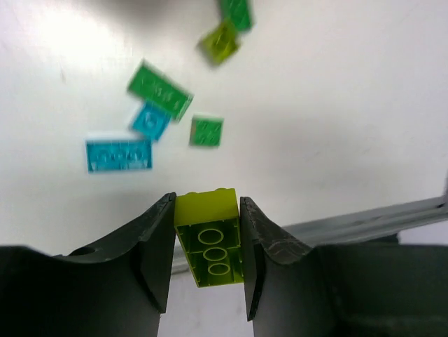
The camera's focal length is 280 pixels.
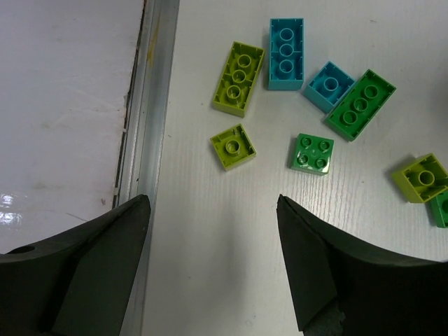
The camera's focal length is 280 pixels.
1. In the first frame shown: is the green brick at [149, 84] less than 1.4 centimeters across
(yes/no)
No
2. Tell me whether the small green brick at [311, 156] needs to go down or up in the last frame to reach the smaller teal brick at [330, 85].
Up
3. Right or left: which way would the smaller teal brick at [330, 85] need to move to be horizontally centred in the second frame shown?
Left
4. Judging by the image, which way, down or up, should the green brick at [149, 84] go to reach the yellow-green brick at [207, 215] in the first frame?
Down
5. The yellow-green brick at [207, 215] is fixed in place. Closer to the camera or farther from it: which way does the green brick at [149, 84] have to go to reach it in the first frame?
Closer
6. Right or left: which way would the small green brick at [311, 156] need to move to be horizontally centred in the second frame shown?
Left
